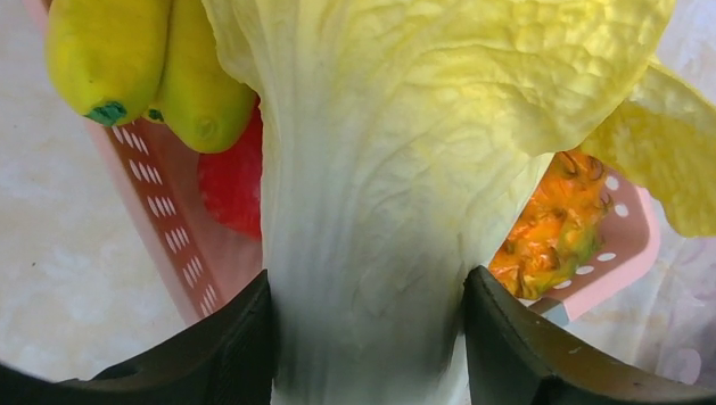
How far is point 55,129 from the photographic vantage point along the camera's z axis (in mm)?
239

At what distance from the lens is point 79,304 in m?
0.240

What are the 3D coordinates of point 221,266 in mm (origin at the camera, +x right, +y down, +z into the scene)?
(-70, 33, 254)

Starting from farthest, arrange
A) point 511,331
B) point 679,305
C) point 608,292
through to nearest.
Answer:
point 679,305, point 608,292, point 511,331

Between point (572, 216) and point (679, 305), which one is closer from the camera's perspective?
point (572, 216)

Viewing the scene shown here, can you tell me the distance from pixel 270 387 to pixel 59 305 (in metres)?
0.166

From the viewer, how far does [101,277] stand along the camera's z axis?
0.797 ft

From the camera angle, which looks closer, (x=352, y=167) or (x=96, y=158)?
(x=352, y=167)

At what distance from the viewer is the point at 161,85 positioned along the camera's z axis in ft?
0.489

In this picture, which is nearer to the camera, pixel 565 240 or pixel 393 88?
pixel 393 88

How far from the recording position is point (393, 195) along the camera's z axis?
112 millimetres

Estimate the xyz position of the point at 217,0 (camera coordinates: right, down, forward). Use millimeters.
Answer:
(-32, -46, 115)

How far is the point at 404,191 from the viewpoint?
11.2 cm

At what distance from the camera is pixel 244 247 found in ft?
0.843

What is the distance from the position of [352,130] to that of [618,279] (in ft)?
0.585

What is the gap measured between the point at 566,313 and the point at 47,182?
250 mm

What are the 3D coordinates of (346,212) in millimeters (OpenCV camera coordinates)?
(-3, 2, 113)

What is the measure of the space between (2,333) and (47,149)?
89mm

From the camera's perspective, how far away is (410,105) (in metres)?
0.105

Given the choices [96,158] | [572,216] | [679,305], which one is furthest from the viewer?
[679,305]

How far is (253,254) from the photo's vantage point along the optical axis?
258 millimetres

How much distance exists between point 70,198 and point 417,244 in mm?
196

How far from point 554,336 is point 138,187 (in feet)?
0.492
